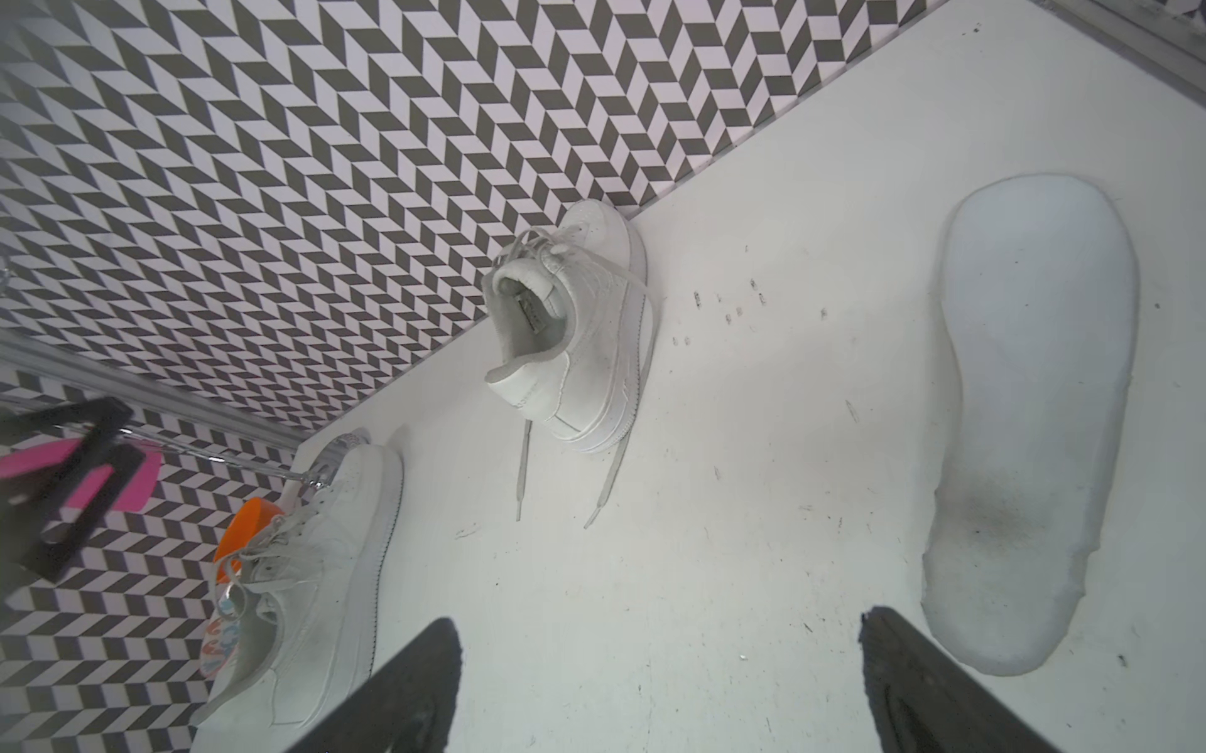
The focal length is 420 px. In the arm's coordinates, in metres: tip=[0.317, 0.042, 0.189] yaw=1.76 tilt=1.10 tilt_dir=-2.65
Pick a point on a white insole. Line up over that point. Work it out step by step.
White insole: at (1031, 418)
Going straight down, the gripper lands at: (809, 658)
Error right in the picture ≈ 0.130 m
Error up in the picture ≈ 0.098 m
Picture right, in the arm's axes = (cos(yaw), sin(yaw)) = (cos(1.76), sin(1.76)) = (-0.188, 0.982)
Picture up, in the arm's axes = (-sin(yaw), cos(yaw)) = (-0.982, -0.188)
Move = error right * picture right + error up * picture up = 0.130 * (-0.188, 0.982) + 0.098 * (-0.982, -0.188) = (-0.121, 0.109) m
New position = tip + move = (0.317, 0.042) + (-0.121, 0.109) = (0.196, 0.151) m
Distance to move = sqrt((-0.121)^2 + 0.109^2) = 0.163 m
Lined up to begin with (within 0.02 m)? 0.163 >= 0.02, so no
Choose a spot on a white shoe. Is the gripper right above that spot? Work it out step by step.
White shoe: at (573, 340)
Going straight down, the gripper lands at: (809, 658)
Error right in the picture ≈ -0.109 m
Error up in the picture ≈ 0.186 m
Picture right, in the arm's axes = (cos(yaw), sin(yaw)) = (cos(1.76), sin(1.76)) = (-0.188, 0.982)
Picture up, in the arm's axes = (-sin(yaw), cos(yaw)) = (-0.982, -0.188)
Move = error right * picture right + error up * picture up = -0.109 * (-0.188, 0.982) + 0.186 * (-0.982, -0.188) = (-0.162, -0.142) m
New position = tip + move = (0.317, 0.042) + (-0.162, -0.142) = (0.155, -0.100) m
Distance to move = sqrt((-0.162)^2 + (-0.142)^2) = 0.215 m
Lined up (within 0.02 m)? 0.215 >= 0.02, so no
